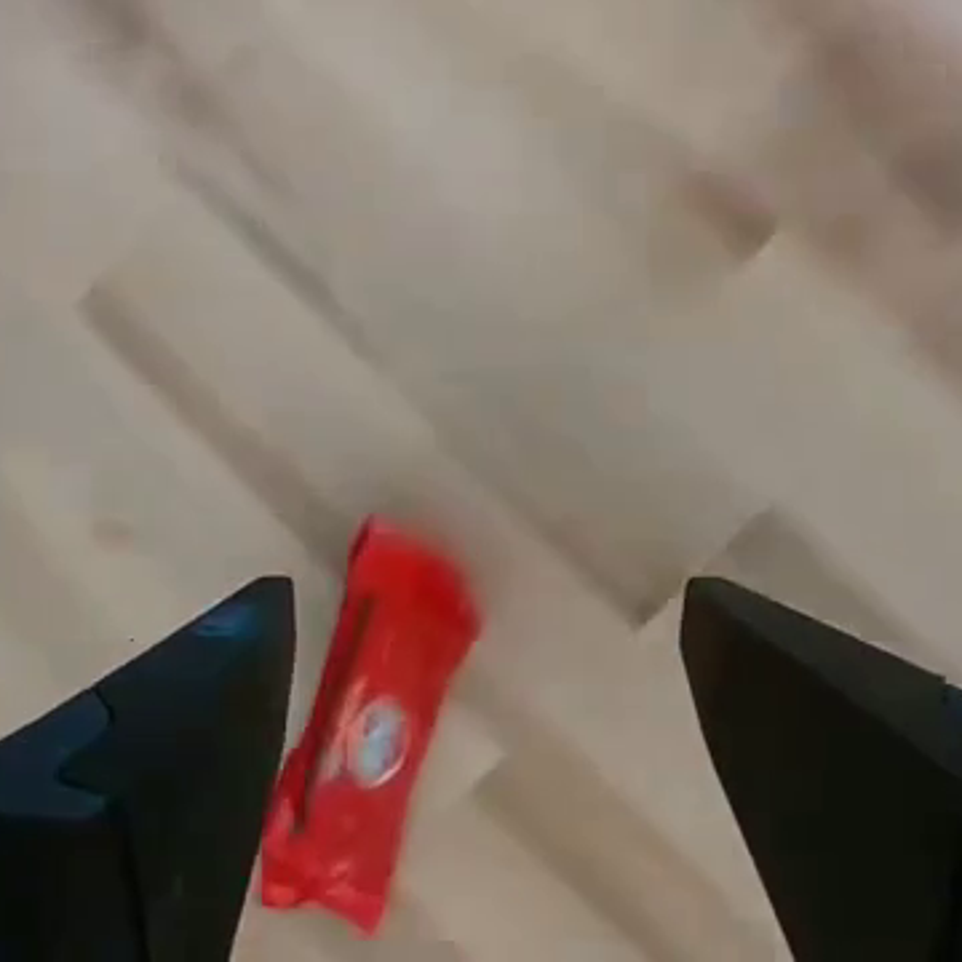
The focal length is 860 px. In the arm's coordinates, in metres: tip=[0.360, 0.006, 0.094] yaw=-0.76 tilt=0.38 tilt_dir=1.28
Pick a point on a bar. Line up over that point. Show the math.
Bar: at (362, 733)
Spot straight below the gripper: (550, 550)
Offset right in the image ≈ -0.042 m
Offset up in the image ≈ -0.041 m
Image right, in the arm's axes = (cos(yaw), sin(yaw)) = (cos(-0.76), sin(-0.76)) = (0.725, -0.689)
Image up, in the arm's axes = (-sin(yaw), cos(yaw)) = (0.689, 0.725)
Move = offset right × image right + offset up × image up = -0.042 × (0.725, -0.689) + (-0.041) × (0.689, 0.725) = (-0.059, -0.001) m
Goal = tip + move = (0.360, 0.006) + (-0.059, -0.001) = (0.301, 0.005) m
Length of the move = √((-0.059)² + (-0.001)²) = 0.059 m
Lined up already (within 0.02 m)? 0.059 ≥ 0.02, so no
